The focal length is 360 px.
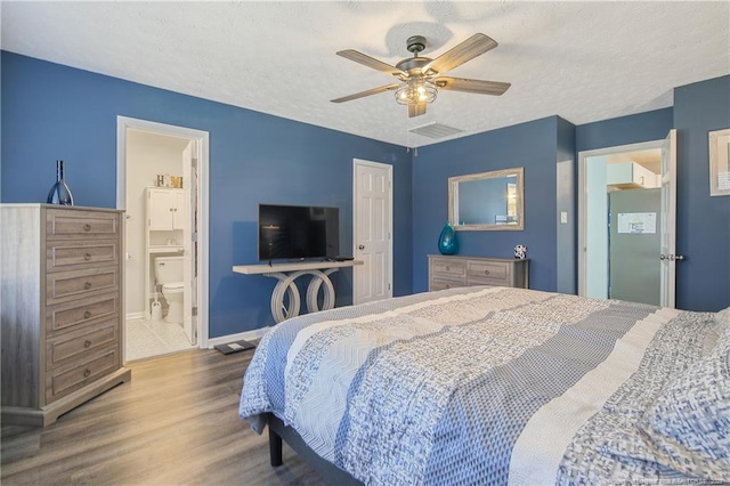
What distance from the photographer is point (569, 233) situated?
167 inches

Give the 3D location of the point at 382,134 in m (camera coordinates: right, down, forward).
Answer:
(0.24, -1.47, 4.83)

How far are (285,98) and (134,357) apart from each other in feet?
9.20

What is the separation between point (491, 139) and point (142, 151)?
466 centimetres

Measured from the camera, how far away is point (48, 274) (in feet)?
7.29

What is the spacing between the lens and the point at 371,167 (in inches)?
200

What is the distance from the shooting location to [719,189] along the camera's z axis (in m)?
3.02

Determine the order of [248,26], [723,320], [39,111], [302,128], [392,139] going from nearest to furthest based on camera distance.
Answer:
[723,320]
[248,26]
[39,111]
[302,128]
[392,139]

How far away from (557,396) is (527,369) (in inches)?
7.3

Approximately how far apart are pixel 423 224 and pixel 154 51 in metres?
3.93

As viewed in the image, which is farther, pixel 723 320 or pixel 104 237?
pixel 104 237

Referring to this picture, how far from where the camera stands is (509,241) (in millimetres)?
4488

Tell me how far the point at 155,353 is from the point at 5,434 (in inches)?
52.1

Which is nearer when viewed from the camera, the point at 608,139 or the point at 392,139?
the point at 608,139

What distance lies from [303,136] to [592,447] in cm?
412

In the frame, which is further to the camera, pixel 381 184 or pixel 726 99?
pixel 381 184

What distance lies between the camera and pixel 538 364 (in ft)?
3.97

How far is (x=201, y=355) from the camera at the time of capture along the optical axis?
3357 mm

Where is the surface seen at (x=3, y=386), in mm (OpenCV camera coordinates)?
(-2207, 875, 2191)

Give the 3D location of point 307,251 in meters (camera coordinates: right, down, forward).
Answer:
(-0.64, 0.10, 3.99)

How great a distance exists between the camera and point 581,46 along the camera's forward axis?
8.21 ft

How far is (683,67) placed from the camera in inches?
112

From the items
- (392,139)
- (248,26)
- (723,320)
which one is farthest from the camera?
(392,139)
